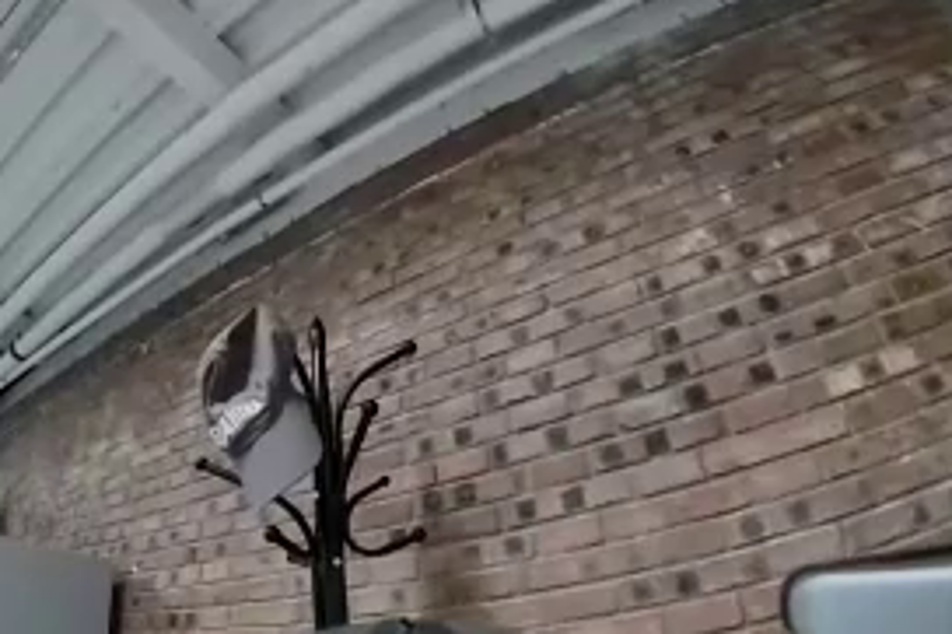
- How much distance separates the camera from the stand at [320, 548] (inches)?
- 28.7 in from the camera.
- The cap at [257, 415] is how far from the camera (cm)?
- Estimated at 63.5 cm.
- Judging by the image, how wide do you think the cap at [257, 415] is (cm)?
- Maybe 12.4 cm.
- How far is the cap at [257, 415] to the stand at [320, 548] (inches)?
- They're about 9.0 in apart.
